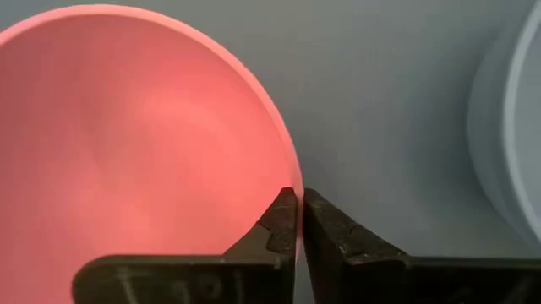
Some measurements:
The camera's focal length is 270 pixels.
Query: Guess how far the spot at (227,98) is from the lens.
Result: The distance from the camera to the spot at (227,98) comes out to 125mm.
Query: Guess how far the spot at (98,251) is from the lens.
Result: The distance from the camera to the spot at (98,251) comes out to 142mm.
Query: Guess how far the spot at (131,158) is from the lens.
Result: The distance from the camera to the spot at (131,158) comes out to 145mm.
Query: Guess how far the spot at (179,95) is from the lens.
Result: The distance from the camera to the spot at (179,95) comes out to 134mm.
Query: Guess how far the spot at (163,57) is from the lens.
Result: The distance from the camera to the spot at (163,57) comes out to 119mm.
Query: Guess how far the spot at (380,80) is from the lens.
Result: The distance from the camera to the spot at (380,80) comes out to 163mm.
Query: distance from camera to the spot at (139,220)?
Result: From where the picture was taken, the spot at (139,220) is about 147mm away.
